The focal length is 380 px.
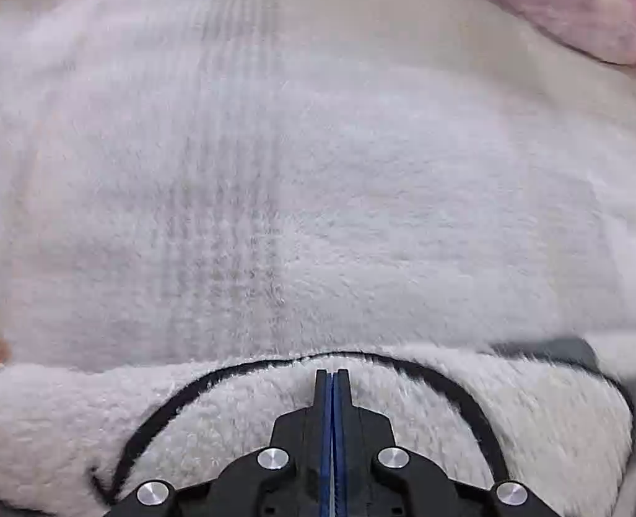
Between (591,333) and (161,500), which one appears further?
(591,333)

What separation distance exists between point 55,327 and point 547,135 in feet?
1.215

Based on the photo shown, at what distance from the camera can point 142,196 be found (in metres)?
0.199

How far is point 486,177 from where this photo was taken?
0.752ft

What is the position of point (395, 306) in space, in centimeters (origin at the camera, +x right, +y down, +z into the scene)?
(4.0, 2.4, 19.6)

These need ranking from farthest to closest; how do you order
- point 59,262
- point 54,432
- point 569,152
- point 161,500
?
point 569,152, point 59,262, point 54,432, point 161,500

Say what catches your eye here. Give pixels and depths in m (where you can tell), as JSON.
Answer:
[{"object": "bed", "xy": [330, 189], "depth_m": 0.214}, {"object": "checked sweater", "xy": [267, 424]}]

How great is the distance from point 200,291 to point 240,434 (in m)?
0.076

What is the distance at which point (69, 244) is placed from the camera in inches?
7.34

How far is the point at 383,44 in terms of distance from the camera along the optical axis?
0.275m

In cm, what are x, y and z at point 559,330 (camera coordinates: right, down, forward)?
(14.7, 4.1, 19.8)

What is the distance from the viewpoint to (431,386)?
15.8 cm

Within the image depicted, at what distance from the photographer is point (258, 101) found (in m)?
0.231

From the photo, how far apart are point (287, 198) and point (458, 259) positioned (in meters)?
0.101

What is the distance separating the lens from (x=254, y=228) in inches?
7.89

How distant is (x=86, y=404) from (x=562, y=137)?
37.9 cm

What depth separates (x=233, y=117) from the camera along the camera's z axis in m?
0.225

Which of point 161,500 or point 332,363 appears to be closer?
point 161,500
